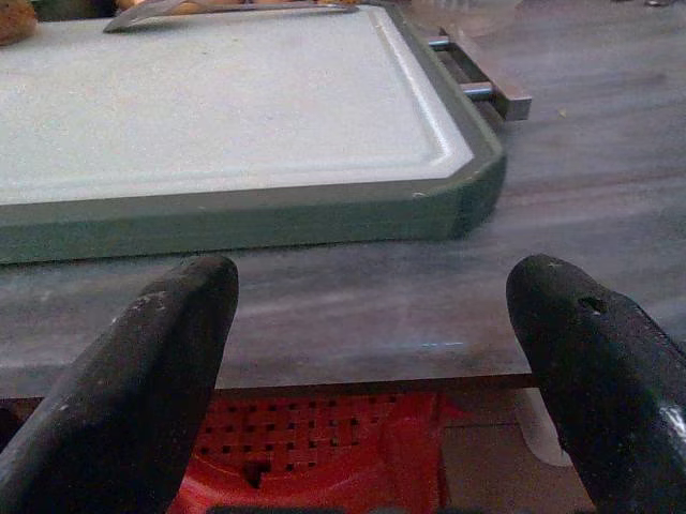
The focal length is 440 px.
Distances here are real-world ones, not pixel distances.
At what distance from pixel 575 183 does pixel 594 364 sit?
0.113m

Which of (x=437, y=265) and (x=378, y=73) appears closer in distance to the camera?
(x=437, y=265)

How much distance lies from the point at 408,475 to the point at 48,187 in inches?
13.61

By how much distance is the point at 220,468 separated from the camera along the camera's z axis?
34.5cm

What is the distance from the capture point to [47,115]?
18.1 centimetres

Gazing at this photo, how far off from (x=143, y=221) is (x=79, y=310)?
0.103 ft

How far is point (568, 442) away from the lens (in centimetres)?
7.8

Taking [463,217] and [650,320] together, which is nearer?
[650,320]

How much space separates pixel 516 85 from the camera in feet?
0.673

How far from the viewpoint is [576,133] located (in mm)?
191

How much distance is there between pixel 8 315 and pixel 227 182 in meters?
0.074

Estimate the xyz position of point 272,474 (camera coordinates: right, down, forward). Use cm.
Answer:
(-6.0, 17.0, 33.9)

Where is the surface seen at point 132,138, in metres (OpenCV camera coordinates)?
(-0.080, -0.044, 0.158)

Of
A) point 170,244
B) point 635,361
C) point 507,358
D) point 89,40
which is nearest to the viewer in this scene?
point 635,361

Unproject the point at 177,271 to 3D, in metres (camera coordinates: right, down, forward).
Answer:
(-0.033, 0.002, 0.084)

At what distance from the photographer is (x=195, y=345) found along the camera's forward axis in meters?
0.076

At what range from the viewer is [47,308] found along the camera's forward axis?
0.414 feet

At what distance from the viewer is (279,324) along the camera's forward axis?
0.395ft

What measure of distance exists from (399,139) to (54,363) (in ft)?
0.405

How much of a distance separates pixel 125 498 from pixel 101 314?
7.8 centimetres

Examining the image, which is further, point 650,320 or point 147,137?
point 147,137

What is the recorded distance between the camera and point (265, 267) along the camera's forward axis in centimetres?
13.6

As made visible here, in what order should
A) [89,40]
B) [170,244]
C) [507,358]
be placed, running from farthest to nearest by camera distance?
[89,40] > [170,244] > [507,358]
